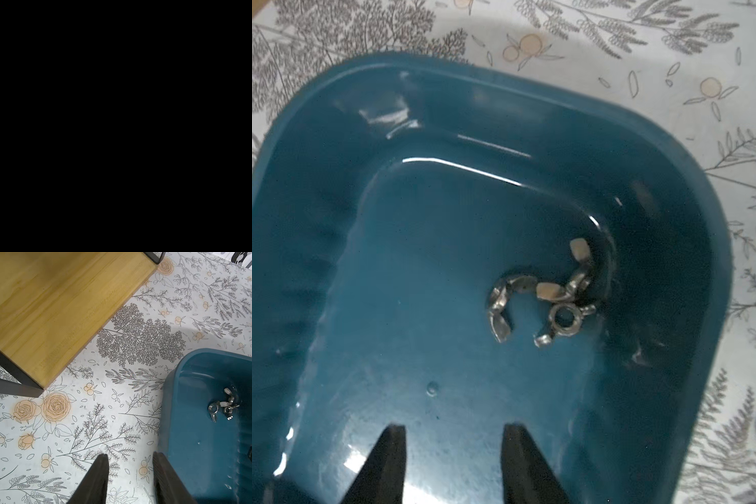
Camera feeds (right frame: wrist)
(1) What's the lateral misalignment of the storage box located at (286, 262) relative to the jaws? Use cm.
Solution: Approximately 7.6 cm left.
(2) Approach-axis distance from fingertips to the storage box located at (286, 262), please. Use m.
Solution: 0.071 m or so.
